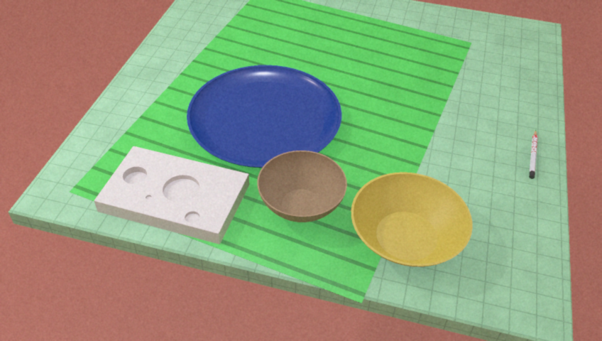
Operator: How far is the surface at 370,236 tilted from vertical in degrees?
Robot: About 44 deg
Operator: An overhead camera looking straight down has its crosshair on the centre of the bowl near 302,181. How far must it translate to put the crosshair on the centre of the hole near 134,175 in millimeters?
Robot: About 242 millimetres
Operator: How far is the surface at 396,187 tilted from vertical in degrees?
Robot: About 40 deg
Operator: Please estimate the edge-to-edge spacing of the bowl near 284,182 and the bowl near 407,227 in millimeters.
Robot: About 14 millimetres
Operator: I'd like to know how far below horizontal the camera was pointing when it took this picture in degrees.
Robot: About 46 deg
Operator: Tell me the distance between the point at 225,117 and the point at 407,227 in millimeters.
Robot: About 352 millimetres
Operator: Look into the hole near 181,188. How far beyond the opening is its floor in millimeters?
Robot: About 8 millimetres
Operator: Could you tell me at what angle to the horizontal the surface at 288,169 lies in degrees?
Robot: About 55 deg
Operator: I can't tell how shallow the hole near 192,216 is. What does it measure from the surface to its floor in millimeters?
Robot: About 5 millimetres
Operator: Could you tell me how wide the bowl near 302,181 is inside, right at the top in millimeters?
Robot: About 119 millimetres
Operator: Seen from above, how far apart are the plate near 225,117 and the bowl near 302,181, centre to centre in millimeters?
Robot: About 191 millimetres
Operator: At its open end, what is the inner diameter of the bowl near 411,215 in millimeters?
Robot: About 153 millimetres
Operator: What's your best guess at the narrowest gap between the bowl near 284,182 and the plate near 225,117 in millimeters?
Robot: About 16 millimetres
